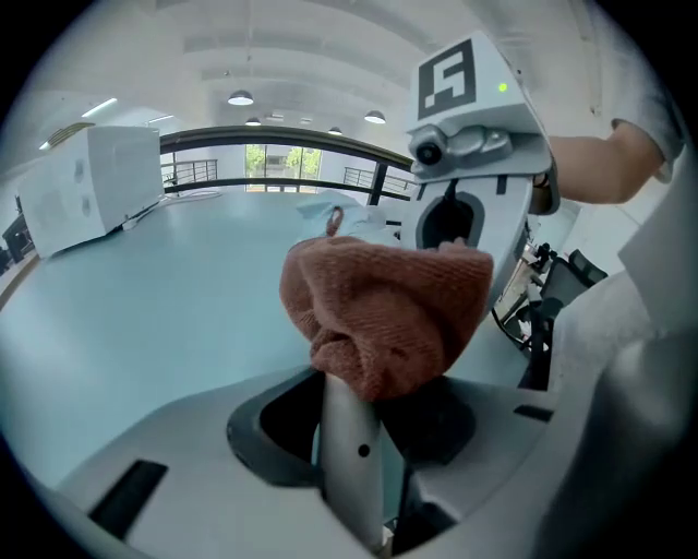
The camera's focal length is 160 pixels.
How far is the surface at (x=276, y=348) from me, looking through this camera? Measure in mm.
I'd say 114 mm.
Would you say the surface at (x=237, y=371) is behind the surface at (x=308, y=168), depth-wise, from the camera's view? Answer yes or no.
no
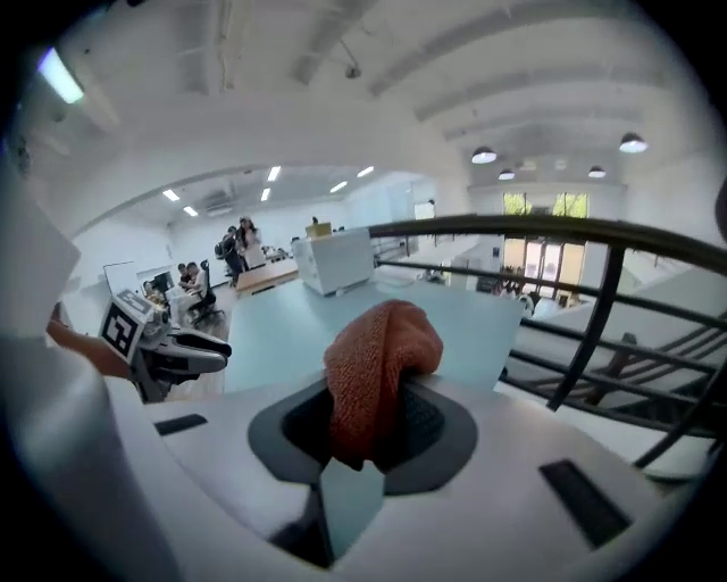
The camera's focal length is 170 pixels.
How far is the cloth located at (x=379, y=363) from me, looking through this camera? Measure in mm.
I'd say 79 mm.
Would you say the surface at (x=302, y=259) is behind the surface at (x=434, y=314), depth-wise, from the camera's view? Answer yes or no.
yes
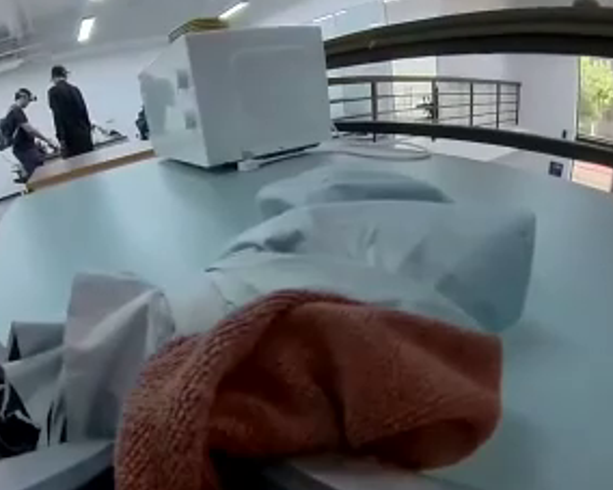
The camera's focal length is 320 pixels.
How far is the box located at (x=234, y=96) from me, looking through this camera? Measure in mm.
I'd say 562 mm.
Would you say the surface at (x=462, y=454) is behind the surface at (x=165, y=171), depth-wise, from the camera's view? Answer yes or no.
no
